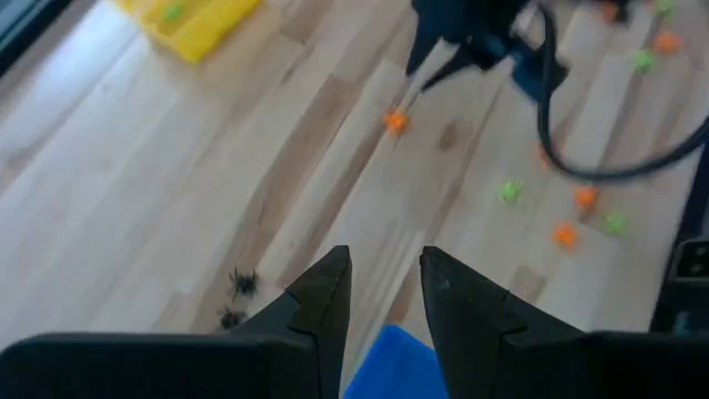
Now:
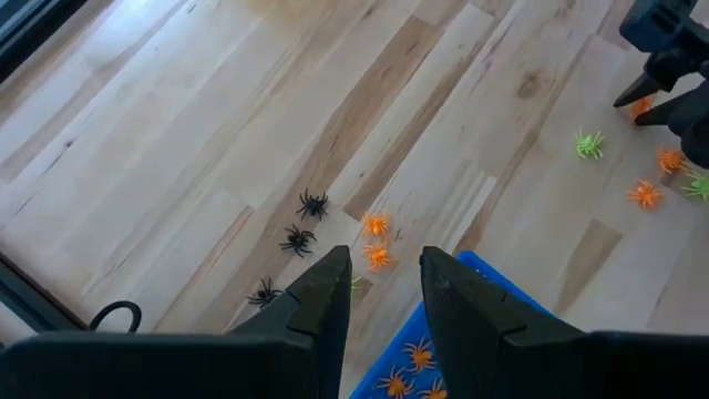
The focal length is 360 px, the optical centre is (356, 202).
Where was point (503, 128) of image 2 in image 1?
[427, 181]
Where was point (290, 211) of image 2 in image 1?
[221, 292]
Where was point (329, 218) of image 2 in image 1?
[261, 295]
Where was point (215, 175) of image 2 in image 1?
[141, 262]
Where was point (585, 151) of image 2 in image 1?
[506, 197]
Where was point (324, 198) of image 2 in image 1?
[254, 275]
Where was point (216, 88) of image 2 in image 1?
[137, 169]
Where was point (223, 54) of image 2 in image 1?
[141, 133]
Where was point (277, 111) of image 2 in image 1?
[201, 187]
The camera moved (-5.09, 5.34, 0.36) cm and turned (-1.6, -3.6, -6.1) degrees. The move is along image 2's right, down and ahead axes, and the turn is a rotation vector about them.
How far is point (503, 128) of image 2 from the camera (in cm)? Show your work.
Match in image 1: (427, 181)
Lens distortion: small
With the camera's turn undone = (427, 181) rotated by (1.6, 3.6, 6.1) degrees = (453, 180)
Shift in y = 180 - 128 = 52 px
Pixels from centre = 180 - 202 = -22 px
Depth = (focal length · move down - pixels from centre · move ahead) / shift = (360 · 5.34 - (-22) · 0.36) / 52 = (1922.4 - (-7.92)) / 52 = 1930.32 / 52 = 37.1 cm
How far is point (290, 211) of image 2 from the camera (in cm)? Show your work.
Match in image 1: (221, 292)
Lens distortion: small
With the camera's turn undone = (221, 292) rotated by (1.6, 3.6, 6.1) degrees = (239, 266)
Shift in y = 266 - 211 = 55 px
Pixels from centre = 266 - 202 = 64 px
Depth = (focal length · move down - pixels from centre · move ahead) / shift = (360 · 5.34 - 64 · 0.36) / 55 = (1922.4 - 23.04) / 55 = 1899.36 / 55 = 34.5 cm
